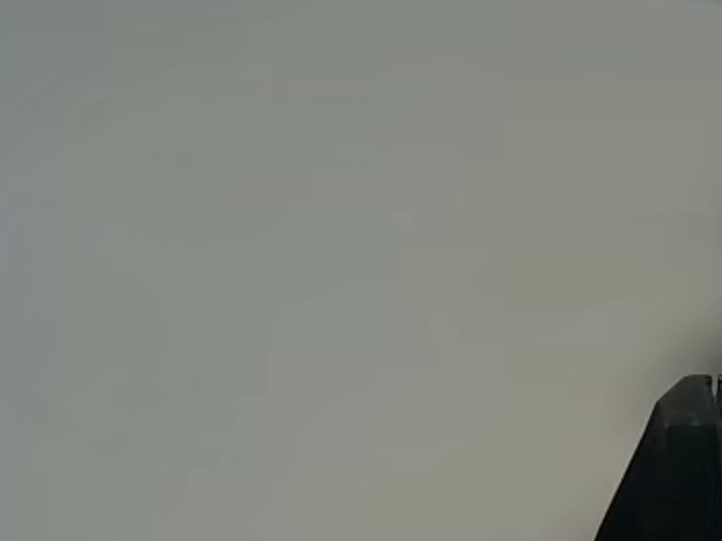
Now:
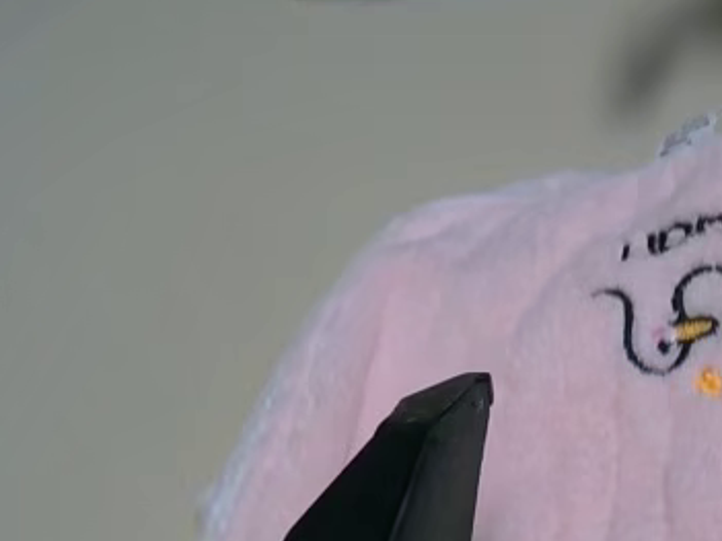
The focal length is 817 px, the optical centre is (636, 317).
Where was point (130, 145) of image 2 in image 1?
[485, 110]
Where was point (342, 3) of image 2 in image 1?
[721, 5]
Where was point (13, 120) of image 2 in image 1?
[383, 52]
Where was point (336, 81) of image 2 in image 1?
[704, 96]
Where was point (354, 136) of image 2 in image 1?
[718, 170]
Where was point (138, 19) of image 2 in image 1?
out of view
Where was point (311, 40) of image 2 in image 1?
[684, 40]
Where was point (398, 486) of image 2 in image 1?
on the gripper
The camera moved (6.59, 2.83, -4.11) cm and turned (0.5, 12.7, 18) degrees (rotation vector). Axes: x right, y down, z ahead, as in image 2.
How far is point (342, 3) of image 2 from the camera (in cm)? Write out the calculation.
Match in image 1: (721, 5)
Lens distortion: small
With the camera's turn undone = (721, 5) rotated by (-0.5, -12.7, -18) degrees = (441, 26)
Parallax in x = 441 − 342 = 99 px
Pixels from centre = 441 − 636 = -195 px
Depth = (focal length × move right − pixels from centre × move ahead) / parallax = (817 × 6.59 − (-195) × (-4.11)) / 99 = (5384.03 − 801.45) / 99 = 4582.58 / 99 = 46.3 cm
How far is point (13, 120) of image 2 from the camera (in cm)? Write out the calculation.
Match in image 1: (383, 52)
Lens distortion: too large to triangulate
Estimated depth ≈ 38.8 cm
